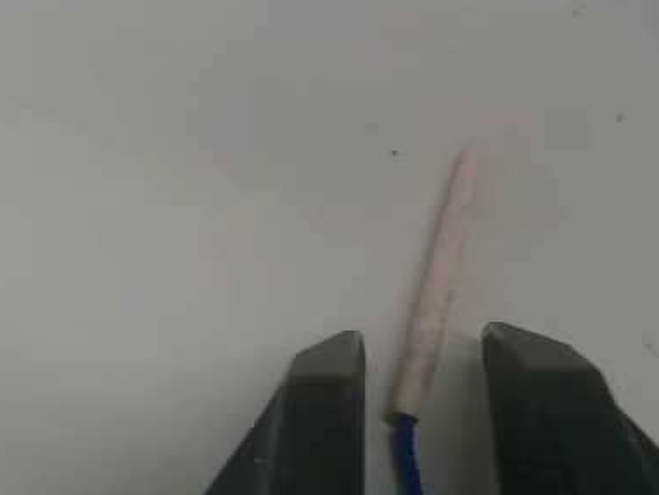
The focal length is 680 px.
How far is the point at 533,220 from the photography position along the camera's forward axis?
110 mm

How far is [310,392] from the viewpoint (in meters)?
0.073

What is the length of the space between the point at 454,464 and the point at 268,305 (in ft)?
0.120

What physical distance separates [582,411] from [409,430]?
3.1cm

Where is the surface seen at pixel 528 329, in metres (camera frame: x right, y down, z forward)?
(0.030, 0.012, 0.100)

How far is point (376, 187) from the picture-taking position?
117 millimetres

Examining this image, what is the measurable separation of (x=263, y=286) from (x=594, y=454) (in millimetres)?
59

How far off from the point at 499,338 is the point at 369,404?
2.1cm

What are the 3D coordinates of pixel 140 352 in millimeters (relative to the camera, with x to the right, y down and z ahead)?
(-28, 16, 102)

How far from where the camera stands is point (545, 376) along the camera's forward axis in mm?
73

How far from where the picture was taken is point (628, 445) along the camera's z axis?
0.064 metres

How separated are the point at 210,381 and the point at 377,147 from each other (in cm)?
5.0

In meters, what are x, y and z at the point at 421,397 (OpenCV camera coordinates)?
(0.013, 0.021, 0.095)

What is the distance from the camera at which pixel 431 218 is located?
0.369 feet

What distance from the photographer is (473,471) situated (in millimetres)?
91

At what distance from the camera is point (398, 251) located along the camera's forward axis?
0.110 m

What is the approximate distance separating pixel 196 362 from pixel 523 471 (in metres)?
0.050

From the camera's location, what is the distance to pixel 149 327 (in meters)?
0.104
